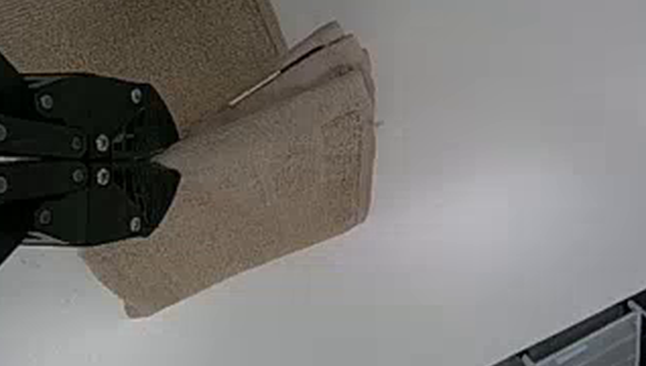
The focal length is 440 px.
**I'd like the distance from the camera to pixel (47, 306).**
30.9cm

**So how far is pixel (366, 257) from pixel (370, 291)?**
3.6cm

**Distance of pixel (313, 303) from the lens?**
37.8cm

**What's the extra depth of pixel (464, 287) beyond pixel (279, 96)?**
14.6cm

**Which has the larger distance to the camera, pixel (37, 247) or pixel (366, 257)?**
pixel (366, 257)

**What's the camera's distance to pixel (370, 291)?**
39.2cm

